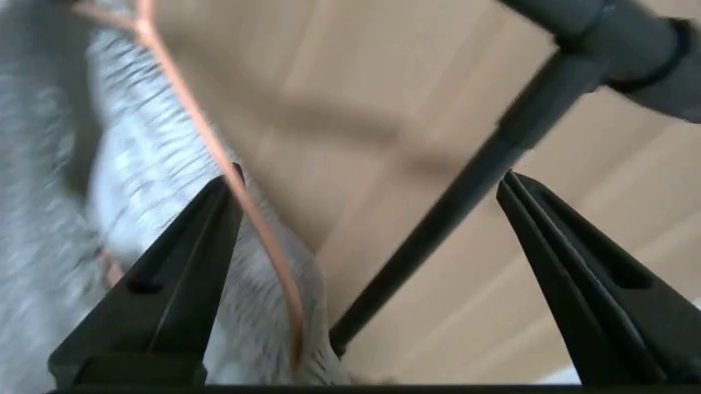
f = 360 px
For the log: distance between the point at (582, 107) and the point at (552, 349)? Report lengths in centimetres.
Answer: 68.0
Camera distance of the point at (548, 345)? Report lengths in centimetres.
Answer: 84.9
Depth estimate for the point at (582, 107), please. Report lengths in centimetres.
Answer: 43.8
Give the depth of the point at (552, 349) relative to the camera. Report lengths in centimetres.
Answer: 86.6
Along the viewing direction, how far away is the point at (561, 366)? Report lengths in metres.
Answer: 0.922
